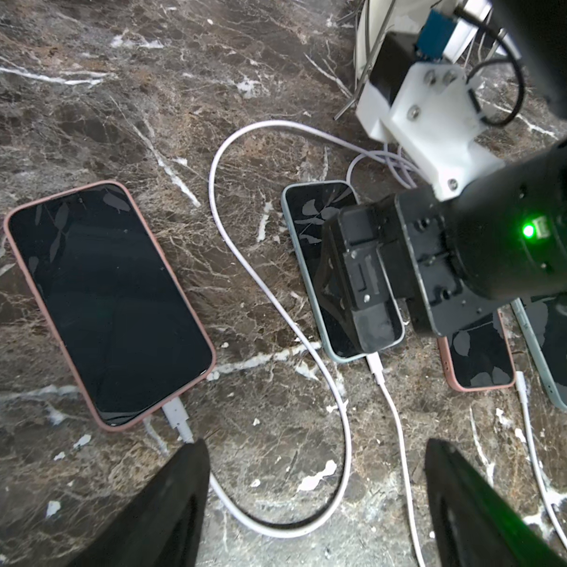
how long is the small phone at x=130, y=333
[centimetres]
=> Probably 15.0 cm.
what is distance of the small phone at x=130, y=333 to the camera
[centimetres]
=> Somewhere near 20.2 cm.
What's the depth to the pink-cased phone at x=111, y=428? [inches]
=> The camera is 7.2 in from the pink-cased phone at x=111, y=428.
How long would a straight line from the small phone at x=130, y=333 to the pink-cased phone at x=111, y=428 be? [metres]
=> It comes to 0.051 m.
